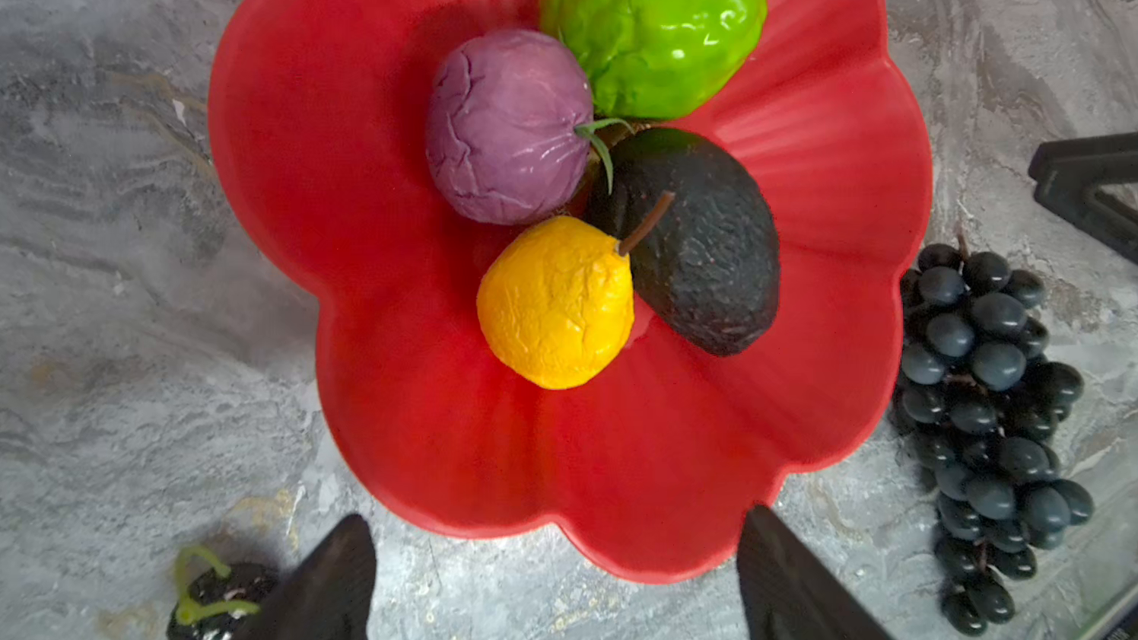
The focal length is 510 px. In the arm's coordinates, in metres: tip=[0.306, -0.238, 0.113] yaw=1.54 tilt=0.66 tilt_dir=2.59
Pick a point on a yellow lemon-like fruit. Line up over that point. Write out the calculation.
Yellow lemon-like fruit: at (557, 313)
Spot straight below the gripper: (470, 447)
Offset right in the picture ≈ 0.022 m
Offset up in the picture ≈ 0.038 m
Picture right, in the arm's axes = (cos(yaw), sin(yaw)) = (cos(1.54), sin(1.54)) = (0.031, 1.000)
Picture up, in the arm's axes = (-sin(yaw), cos(yaw)) = (-1.000, 0.031)
Move = offset right * picture right + offset up * picture up = 0.022 * (0.031, 1.000) + 0.038 * (-1.000, 0.031) = (-0.037, 0.023) m
Goal = tip + move = (0.306, -0.238) + (-0.037, 0.023) = (0.269, -0.215) m
Distance to move = sqrt((-0.037)^2 + 0.023^2) = 0.044 m
Lined up already (within 0.02 m)? 0.044 >= 0.02, so no
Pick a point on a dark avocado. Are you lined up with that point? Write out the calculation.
Dark avocado: at (704, 265)
Spot straight below the gripper: (470, 447)
Offset right in the picture ≈ 0.072 m
Offset up in the picture ≈ 0.052 m
Picture right, in the arm's axes = (cos(yaw), sin(yaw)) = (cos(1.54), sin(1.54)) = (0.031, 1.000)
Picture up, in the arm's axes = (-sin(yaw), cos(yaw)) = (-1.000, 0.031)
Move = offset right * picture right + offset up * picture up = 0.072 * (0.031, 1.000) + 0.052 * (-1.000, 0.031) = (-0.050, 0.074) m
Goal = tip + move = (0.306, -0.238) + (-0.050, 0.074) = (0.256, -0.164) m
Distance to move = sqrt((-0.050)^2 + 0.074^2) = 0.089 m
Lined up (within 0.02 m)? 0.089 >= 0.02, so no
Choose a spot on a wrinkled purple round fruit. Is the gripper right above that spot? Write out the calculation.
Wrinkled purple round fruit: at (511, 106)
Spot straight below the gripper: (470, 447)
Offset right in the picture ≈ 0.005 m
Offset up in the picture ≈ 0.093 m
Picture right, in the arm's axes = (cos(yaw), sin(yaw)) = (cos(1.54), sin(1.54)) = (0.031, 1.000)
Picture up, in the arm's axes = (-sin(yaw), cos(yaw)) = (-1.000, 0.031)
Move = offset right * picture right + offset up * picture up = 0.005 * (0.031, 1.000) + 0.093 * (-1.000, 0.031) = (-0.093, 0.008) m
Goal = tip + move = (0.306, -0.238) + (-0.093, 0.008) = (0.213, -0.230) m
Distance to move = sqrt((-0.093)^2 + 0.008^2) = 0.093 m
Lined up (within 0.02 m)? 0.093 >= 0.02, so no
